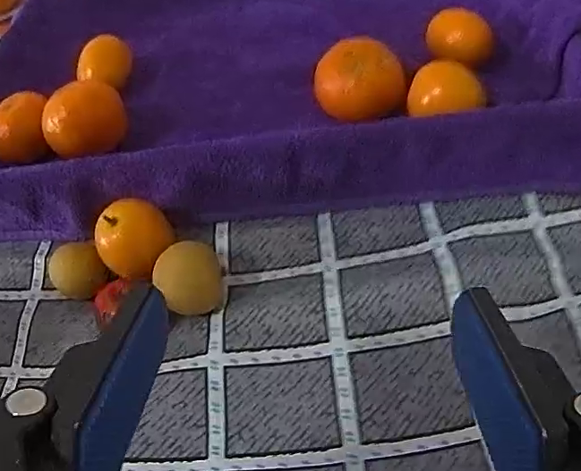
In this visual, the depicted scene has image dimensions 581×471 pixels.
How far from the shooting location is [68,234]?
234 millimetres

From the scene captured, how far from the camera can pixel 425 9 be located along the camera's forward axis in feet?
1.015

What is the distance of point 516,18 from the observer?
0.265 m

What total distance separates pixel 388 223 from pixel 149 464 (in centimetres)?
12.8

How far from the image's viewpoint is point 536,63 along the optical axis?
0.246 m

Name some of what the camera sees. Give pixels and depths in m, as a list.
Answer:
- purple towel (260, 12): 0.334 m

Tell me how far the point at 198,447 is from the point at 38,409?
105 mm

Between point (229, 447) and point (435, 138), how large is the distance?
134 millimetres

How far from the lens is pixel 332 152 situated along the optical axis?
208 mm

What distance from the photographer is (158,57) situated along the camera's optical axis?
1.049ft

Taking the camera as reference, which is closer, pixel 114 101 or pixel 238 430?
pixel 238 430

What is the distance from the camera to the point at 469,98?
0.218 meters

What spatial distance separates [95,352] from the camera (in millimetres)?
90

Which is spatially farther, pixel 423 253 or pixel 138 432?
pixel 423 253

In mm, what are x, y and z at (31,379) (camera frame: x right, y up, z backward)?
(-100, -59, -194)

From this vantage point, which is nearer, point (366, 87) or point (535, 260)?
point (535, 260)

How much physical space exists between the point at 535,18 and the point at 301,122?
13.2cm

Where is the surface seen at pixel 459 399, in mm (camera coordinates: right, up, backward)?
(53, -54, -167)
